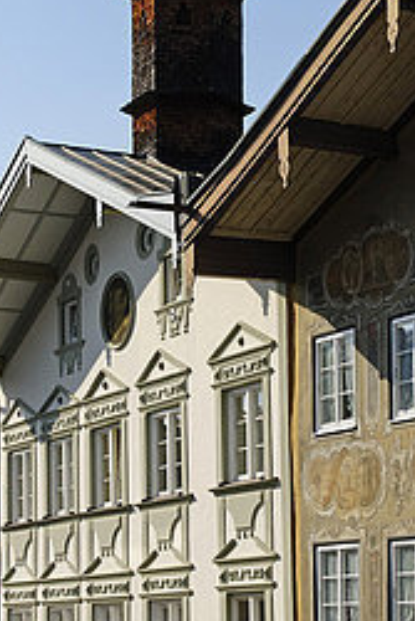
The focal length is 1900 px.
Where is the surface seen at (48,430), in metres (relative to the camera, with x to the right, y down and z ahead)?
(-3.10, 2.35, 37.04)

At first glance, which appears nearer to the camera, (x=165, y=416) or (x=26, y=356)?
(x=165, y=416)

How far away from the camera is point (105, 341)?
114 feet

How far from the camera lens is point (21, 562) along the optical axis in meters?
38.4

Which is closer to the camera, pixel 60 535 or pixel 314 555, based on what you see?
pixel 314 555

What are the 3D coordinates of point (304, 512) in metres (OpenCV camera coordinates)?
(1.40, 2.93, 27.48)

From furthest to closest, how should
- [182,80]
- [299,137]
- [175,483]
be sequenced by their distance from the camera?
[182,80] > [175,483] > [299,137]

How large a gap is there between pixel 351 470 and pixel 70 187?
34.0ft

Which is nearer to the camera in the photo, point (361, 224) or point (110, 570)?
point (361, 224)

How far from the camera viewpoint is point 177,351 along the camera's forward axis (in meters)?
31.5

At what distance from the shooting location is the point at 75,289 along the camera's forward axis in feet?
119

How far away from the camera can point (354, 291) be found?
26643mm

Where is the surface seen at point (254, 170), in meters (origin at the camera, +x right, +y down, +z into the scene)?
(0.64, -1.92, 26.07)

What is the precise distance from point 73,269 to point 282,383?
927 centimetres

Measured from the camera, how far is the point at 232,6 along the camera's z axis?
38.0m

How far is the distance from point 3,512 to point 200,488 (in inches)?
392

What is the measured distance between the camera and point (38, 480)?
123 ft

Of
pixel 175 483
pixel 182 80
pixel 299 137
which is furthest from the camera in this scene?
pixel 182 80

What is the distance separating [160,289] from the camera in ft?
106

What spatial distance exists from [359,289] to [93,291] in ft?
32.2

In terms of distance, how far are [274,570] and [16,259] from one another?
11033mm

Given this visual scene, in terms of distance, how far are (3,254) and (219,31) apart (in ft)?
20.2

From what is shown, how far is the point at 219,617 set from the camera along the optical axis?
29636mm
